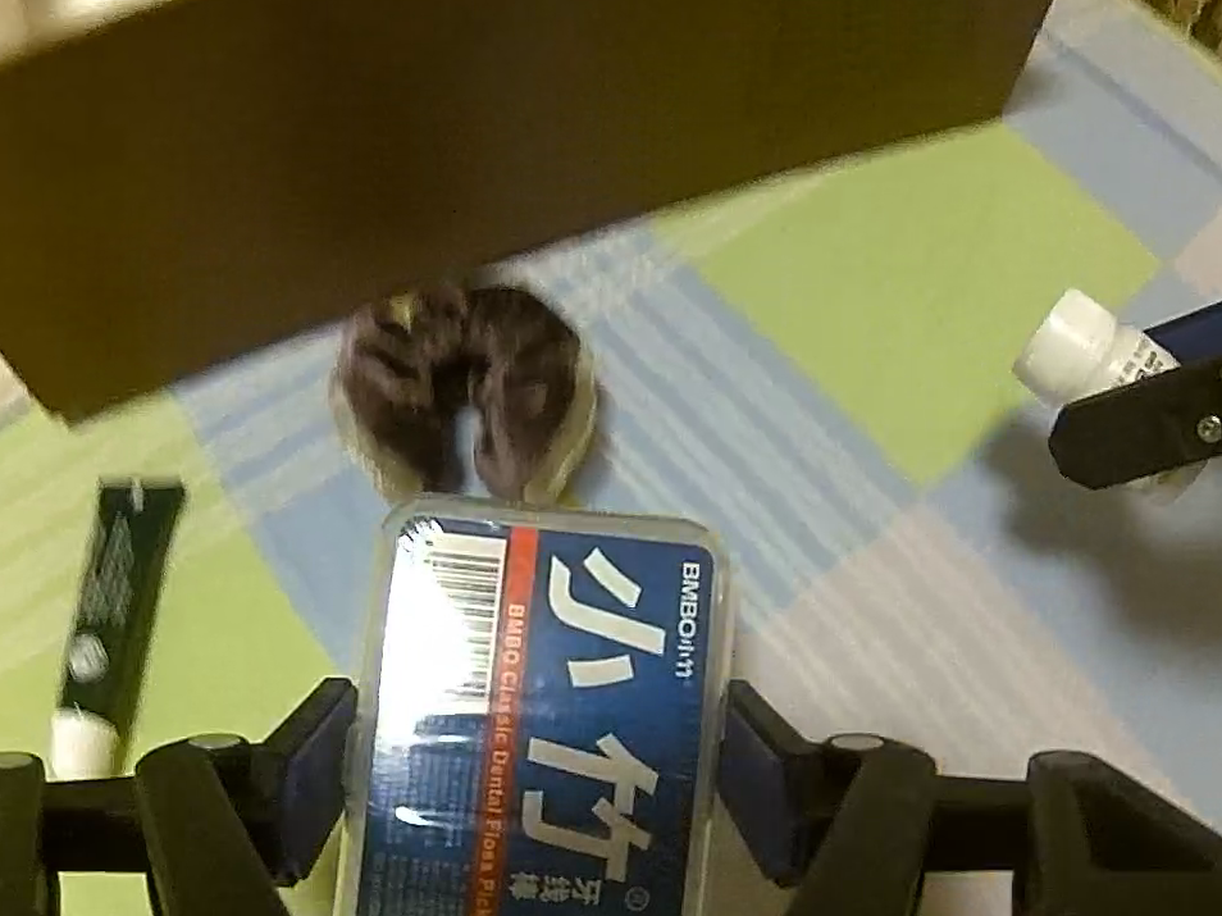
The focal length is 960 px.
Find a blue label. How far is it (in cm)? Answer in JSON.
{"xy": [538, 739], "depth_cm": 13.2}
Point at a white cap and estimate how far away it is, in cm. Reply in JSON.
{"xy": [1065, 358], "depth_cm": 17.6}
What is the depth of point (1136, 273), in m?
0.28
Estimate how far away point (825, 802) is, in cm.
10.1
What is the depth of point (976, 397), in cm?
25.3
